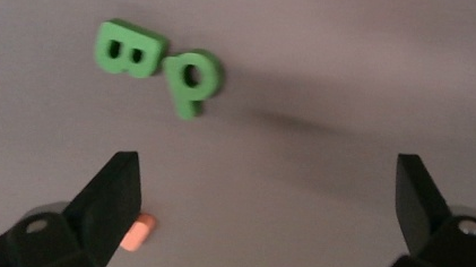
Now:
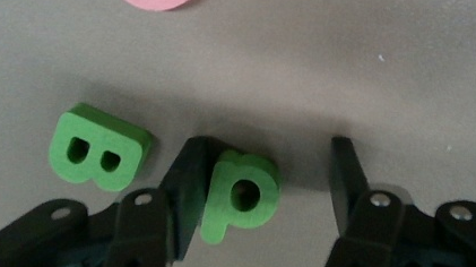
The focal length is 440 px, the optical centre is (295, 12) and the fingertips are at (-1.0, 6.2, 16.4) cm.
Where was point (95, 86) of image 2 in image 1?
[124, 3]
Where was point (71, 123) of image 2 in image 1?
[108, 29]
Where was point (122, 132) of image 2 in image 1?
[145, 34]
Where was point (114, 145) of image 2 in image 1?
[139, 43]
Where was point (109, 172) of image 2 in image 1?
[136, 63]
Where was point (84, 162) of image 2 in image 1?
[119, 57]
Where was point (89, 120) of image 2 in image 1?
[121, 26]
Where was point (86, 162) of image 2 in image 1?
[120, 57]
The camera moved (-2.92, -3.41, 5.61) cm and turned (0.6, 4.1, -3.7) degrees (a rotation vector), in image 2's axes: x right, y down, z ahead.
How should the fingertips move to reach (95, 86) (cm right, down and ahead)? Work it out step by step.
In image 1: (124, 3)
Lens distortion: small
Without the rotation = (124, 3) rotated by (-0.6, -4.1, 3.7) degrees = (88, -5)
Parallax in y = -5 − 86 = -91 px
Pixels from centre = -5 − 12 = -17 px
Depth = (focal length × move down − pixels from centre × move ahead) ÷ parallax = (440 × (-3.41) − (-17) × 5.61) ÷ (-91) = (-1500.4 − (-95.37)) ÷ (-91) = -1405.03 ÷ (-91) = 15.4 cm
Right of the camera = (x − centre x) × depth ÷ focal length = (95 − 295) × 15.4 ÷ 440 = -7.0 cm
Down from the camera = (y − centre y) × depth ÷ focal length = (86 − 12) × 15.4 ÷ 440 = 2.6 cm
From the fingertips = (right, down, depth) − fingertips = (-7.0, 2.6, 15.4) − (-1.0, 6.2, 16.4) = (-6.0, -3.6, -1.0) cm
Would closing now pinch that exact spot? no
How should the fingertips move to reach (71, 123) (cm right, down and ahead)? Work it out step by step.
In image 1: (108, 29)
Lens distortion: small
Without the rotation = (108, 29) rotated by (-0.6, -4.1, 3.7) degrees = (69, 21)
Parallax in y = 21 − 123 = -102 px
Pixels from centre = 21 − 12 = 9 px
Depth = (focal length × move down − pixels from centre × move ahead) ÷ parallax = (440 × (-3.41) − 9 × 5.61) ÷ (-102) = (-1500.4 − 50.49) ÷ (-102) = -1550.89 ÷ (-102) = 15.2 cm
Right of the camera = (x − centre x) × depth ÷ focal length = (71 − 295) × 15.2 ÷ 440 = -7.7 cm
Down from the camera = (y − centre y) × depth ÷ focal length = (123 − 12) × 15.2 ÷ 440 = 3.8 cm
From the fingertips = (right, down, depth) − fingertips = (-7.7, 3.8, 15.2) − (-1.0, 6.2, 16.4) = (-6.7, -2.4, -1.2) cm
Would closing now pinch that exact spot? no
